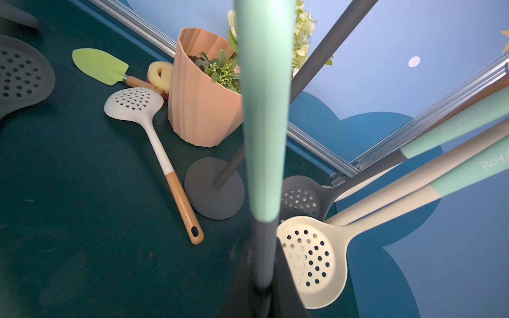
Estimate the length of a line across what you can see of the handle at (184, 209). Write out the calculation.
Real size ≈ 12.6 cm
Edges: (168, 173), (199, 242)
Size in the image = √((199 - 168)² + (242 - 173)²) = 76 px
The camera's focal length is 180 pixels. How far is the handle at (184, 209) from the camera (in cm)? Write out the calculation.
Depth = focal length × real size / size in the image = 180 × 12.6 / 76 = 29.8 cm
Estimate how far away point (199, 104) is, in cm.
34.6
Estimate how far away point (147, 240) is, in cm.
27.8
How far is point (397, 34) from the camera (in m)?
0.425
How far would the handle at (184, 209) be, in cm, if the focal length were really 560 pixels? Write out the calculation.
Depth = focal length × real size / size in the image = 560 × 12.6 / 76 = 92.8 cm
